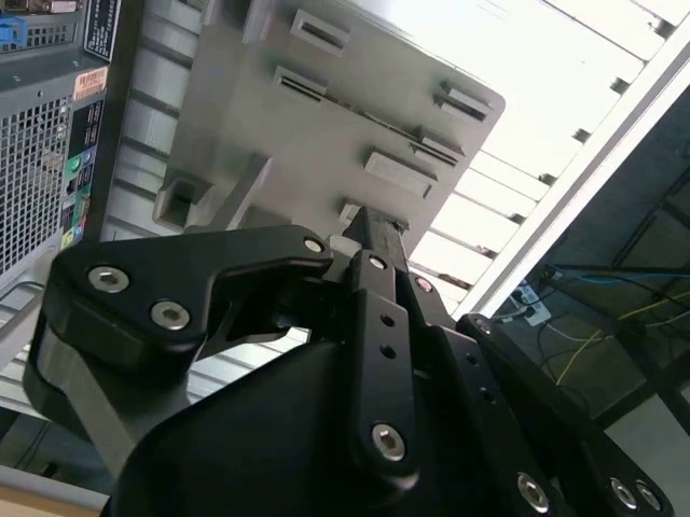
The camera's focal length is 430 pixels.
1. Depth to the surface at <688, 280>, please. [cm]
Roughly 125.6 cm.
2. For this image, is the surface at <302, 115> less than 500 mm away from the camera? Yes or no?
yes
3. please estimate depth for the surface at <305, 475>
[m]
The camera is 0.063 m from the surface at <305, 475>.
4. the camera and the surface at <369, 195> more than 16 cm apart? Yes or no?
yes
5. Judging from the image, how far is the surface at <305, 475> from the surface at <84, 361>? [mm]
Approximately 42 mm.
